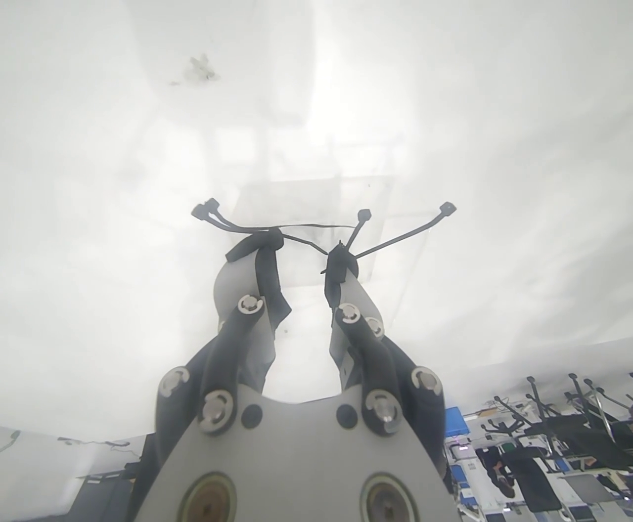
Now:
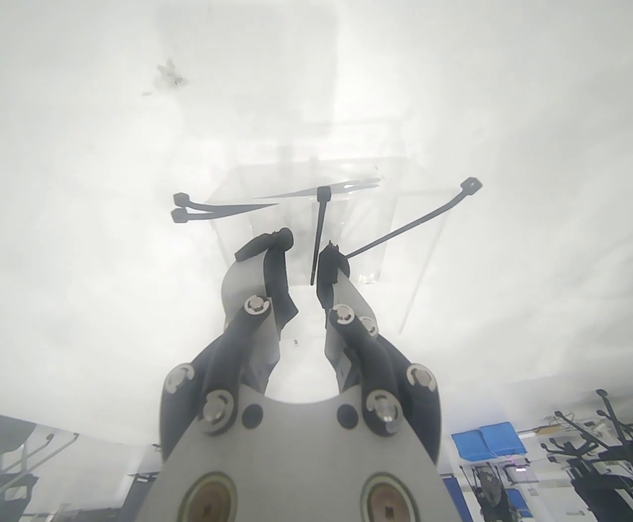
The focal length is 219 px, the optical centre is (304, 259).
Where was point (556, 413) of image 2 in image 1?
[495, 398]
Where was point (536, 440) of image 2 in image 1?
[478, 422]
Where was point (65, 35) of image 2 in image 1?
[92, 14]
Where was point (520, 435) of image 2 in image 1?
[465, 418]
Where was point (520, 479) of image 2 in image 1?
[462, 456]
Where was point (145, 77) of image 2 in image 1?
[174, 69]
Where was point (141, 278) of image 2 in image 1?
[137, 268]
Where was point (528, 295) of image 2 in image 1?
[491, 296]
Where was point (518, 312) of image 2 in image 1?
[481, 310]
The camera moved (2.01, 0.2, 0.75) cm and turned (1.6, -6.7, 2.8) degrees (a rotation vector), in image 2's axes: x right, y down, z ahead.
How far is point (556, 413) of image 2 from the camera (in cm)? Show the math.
Same point in image 1: (495, 398)
Lens distortion: small
Without the rotation = (495, 398) rotated by (-1.6, 6.7, -2.8) degrees = (558, 413)
Shift in x = 558 - 556 = 2 px, too small to triangulate
Depth by eye ~ 232.4 cm
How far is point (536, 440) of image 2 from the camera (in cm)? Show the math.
Same point in image 1: (478, 422)
Lens distortion: small
Without the rotation = (478, 422) rotated by (-1.6, 6.7, -2.8) degrees = (539, 441)
Shift in x = 539 - 536 = 3 px, too small to triangulate
Depth by eye ~ 289.0 cm
